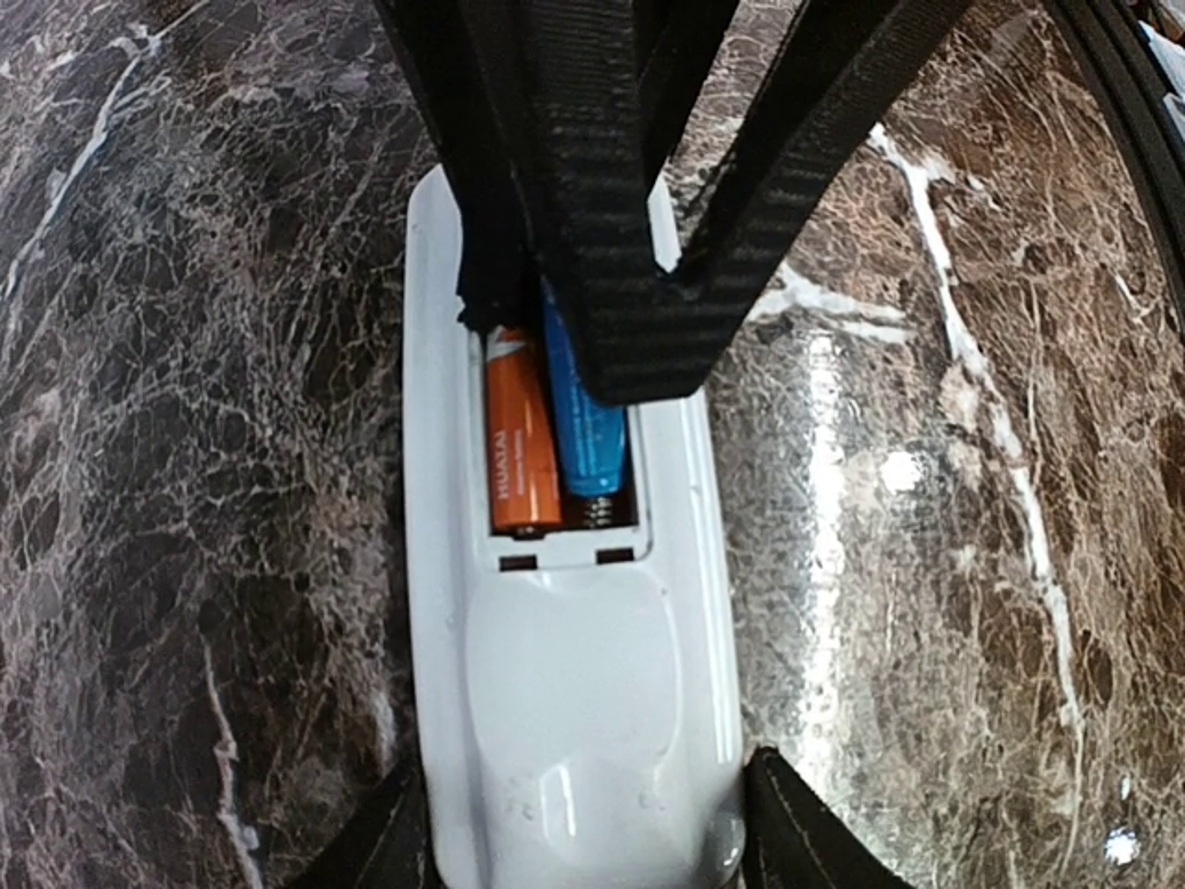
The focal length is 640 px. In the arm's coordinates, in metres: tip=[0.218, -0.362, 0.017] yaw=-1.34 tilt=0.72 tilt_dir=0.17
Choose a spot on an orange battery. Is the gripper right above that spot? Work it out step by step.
Orange battery: pixel (524, 480)
Going straight down, the gripper lands at: (592, 783)
Offset right in the image ≈ -0.010 m
Offset up in the image ≈ 0.046 m
Image right, in the arm's axes = (cos(yaw), sin(yaw)) = (cos(-1.34), sin(-1.34)) = (0.229, -0.973)
Image up, in the arm's axes = (-sin(yaw), cos(yaw)) = (0.973, 0.229)
Move = offset right * image right + offset up * image up = -0.010 * (0.229, -0.973) + 0.046 * (0.973, 0.229) = (0.042, 0.020) m
Target = tip + move = (0.218, -0.362) + (0.042, 0.020) = (0.260, -0.342) m
Distance to move = sqrt(0.042^2 + 0.020^2) = 0.047 m
Lined up (within 0.02 m)? 0.047 >= 0.02, so no
